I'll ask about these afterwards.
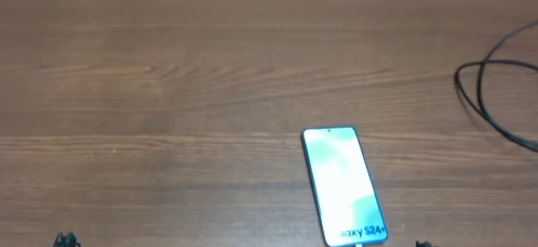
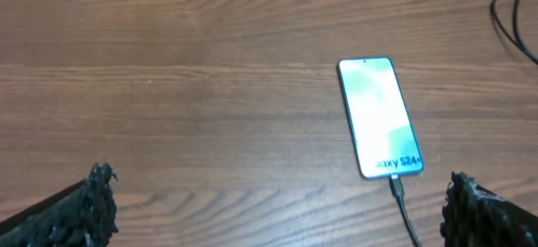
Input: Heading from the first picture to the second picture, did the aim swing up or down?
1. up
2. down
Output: 2
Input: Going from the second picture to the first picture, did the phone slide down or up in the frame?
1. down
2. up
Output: 1
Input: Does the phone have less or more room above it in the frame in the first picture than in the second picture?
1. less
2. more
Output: 2
